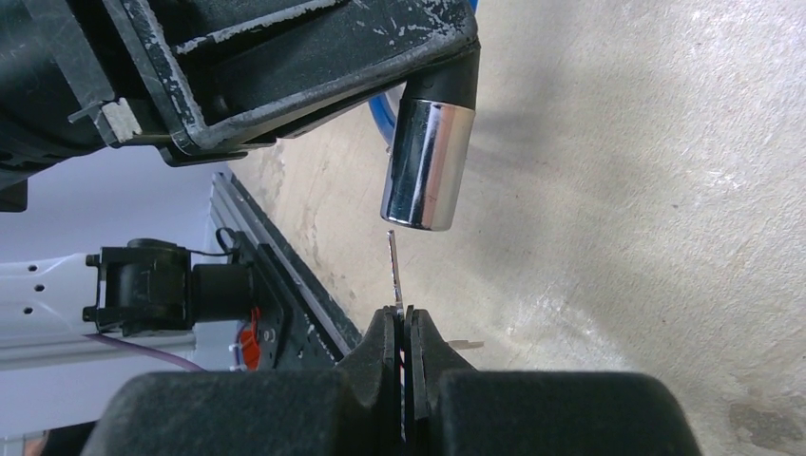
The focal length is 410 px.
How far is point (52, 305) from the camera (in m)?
0.33
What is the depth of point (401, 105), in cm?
12.8
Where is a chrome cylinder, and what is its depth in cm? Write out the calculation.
Location: (428, 161)
Edge pixels: (413, 227), (439, 101)
Apparent span = √((439 - 413)² + (227 - 101)²) = 129 px
Physical span ≈ 3.8 cm
Depth = focal length × physical span / apparent span = 410 × 3.8 / 129 = 12.1 cm
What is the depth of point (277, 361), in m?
0.40
